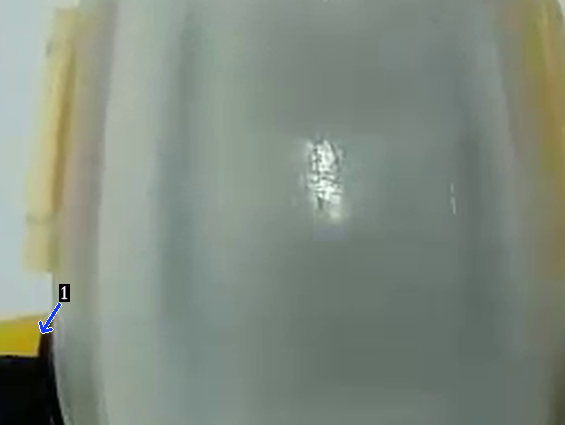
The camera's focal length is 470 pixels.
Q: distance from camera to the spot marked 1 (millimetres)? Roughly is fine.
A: Approximately 92 millimeters.
